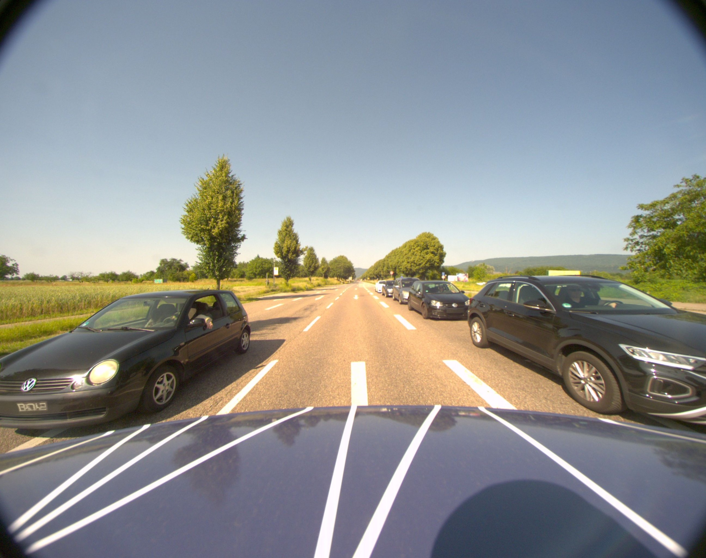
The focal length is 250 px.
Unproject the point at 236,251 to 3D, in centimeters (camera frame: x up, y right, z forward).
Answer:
(236, -917, 1929)

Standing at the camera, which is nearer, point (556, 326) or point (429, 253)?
point (556, 326)

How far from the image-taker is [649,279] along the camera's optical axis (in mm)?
21853

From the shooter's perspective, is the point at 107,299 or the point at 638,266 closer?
the point at 107,299

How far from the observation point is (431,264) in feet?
251

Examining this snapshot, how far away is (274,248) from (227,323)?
33374mm

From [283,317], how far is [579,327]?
1033cm

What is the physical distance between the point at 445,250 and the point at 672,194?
56.0m

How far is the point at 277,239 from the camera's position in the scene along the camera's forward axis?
38.8 m

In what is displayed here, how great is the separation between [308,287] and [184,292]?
2280cm

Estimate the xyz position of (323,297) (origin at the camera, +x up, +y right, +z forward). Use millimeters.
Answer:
(-1485, -2834, 22870)

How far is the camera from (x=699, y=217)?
63.6 ft

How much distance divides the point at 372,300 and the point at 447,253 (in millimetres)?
65286

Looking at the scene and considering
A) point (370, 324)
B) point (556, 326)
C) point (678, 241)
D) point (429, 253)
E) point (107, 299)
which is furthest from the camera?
point (429, 253)

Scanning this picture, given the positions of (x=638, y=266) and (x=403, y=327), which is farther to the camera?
(x=638, y=266)

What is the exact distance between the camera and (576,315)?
164 inches

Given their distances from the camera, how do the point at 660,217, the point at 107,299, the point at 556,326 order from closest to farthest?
the point at 556,326 < the point at 107,299 < the point at 660,217

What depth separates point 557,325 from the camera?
129 inches

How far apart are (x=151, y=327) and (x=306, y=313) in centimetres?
861

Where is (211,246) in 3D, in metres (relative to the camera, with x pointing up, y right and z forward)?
(2.59, -10.35, 18.00)

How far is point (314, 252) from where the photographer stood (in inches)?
2343

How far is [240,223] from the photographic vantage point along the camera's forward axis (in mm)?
20187

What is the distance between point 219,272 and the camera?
18859 mm
